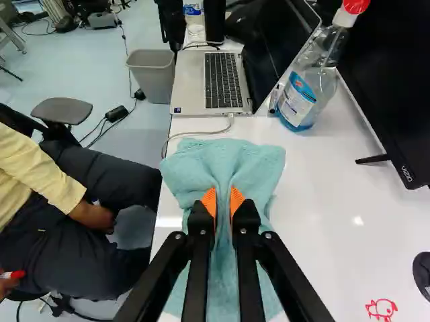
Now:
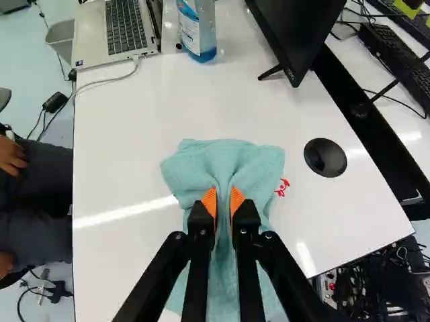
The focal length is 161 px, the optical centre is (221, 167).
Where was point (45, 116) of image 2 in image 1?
[104, 124]
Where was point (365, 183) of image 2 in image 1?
out of view
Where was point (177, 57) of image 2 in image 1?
[271, 121]
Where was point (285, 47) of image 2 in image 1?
[402, 144]
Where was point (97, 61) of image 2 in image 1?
[194, 111]
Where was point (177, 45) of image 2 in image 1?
[272, 110]
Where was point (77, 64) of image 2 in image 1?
[175, 110]
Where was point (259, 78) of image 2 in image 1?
[357, 162]
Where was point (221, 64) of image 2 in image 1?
[315, 137]
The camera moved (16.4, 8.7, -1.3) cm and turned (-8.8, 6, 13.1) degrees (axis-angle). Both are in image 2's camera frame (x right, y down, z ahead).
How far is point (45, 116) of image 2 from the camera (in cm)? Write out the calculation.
Same point in image 1: (104, 124)
Lens distortion: too large to triangulate
Depth by eye ≈ 127.5 cm
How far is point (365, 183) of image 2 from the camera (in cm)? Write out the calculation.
Same point in image 1: out of view, so can't triangulate
Depth by eye ≈ 31.6 cm
